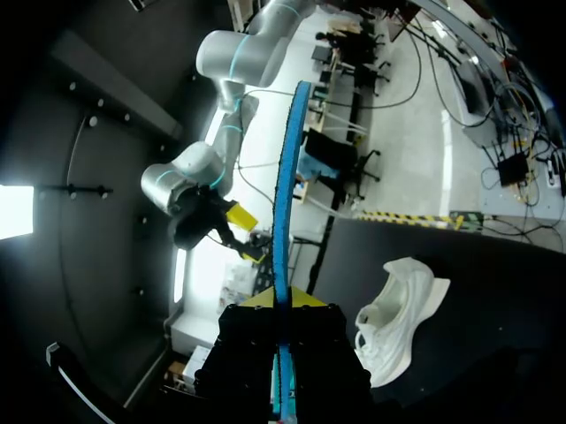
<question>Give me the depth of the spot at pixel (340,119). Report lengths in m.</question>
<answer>around 2.64 m</answer>
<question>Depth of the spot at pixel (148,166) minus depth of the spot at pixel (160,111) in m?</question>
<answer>around 0.56 m</answer>
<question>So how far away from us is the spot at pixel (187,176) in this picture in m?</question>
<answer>around 0.39 m</answer>
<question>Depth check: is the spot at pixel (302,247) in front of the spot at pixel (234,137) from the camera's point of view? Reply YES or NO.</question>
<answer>NO</answer>
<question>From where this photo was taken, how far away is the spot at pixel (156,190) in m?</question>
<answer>around 0.35 m</answer>
